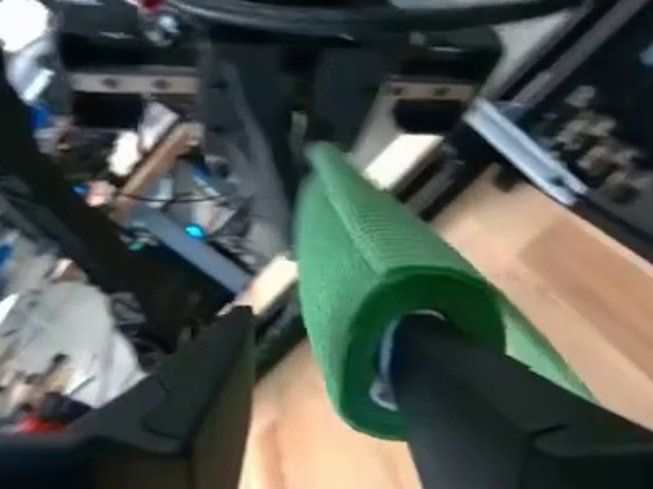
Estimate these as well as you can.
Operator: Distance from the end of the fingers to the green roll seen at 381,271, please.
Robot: 2.3 cm.
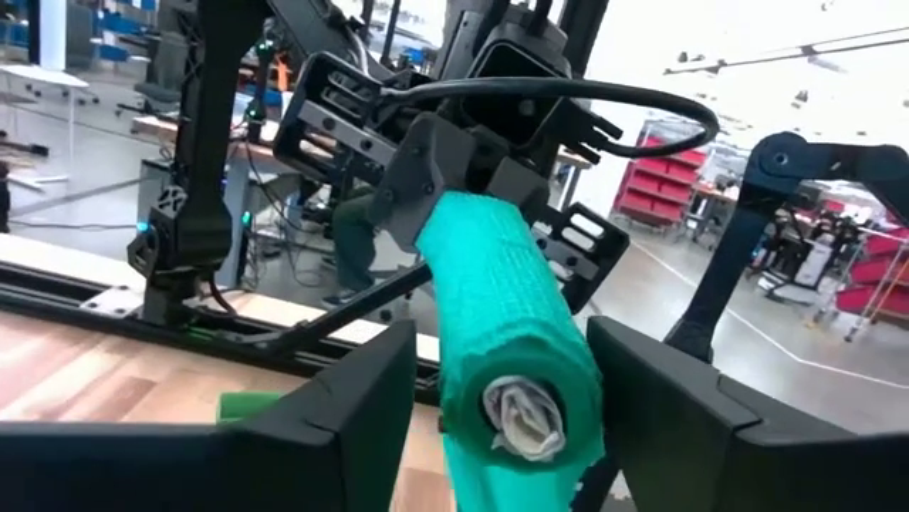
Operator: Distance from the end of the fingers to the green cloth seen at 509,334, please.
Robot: 2.4 cm.
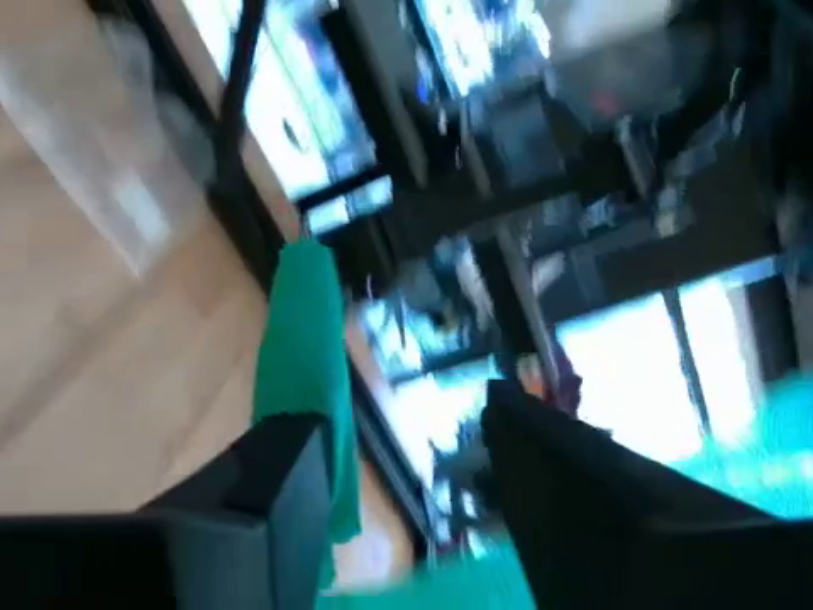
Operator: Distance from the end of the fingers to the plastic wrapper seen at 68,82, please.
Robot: 39.2 cm.
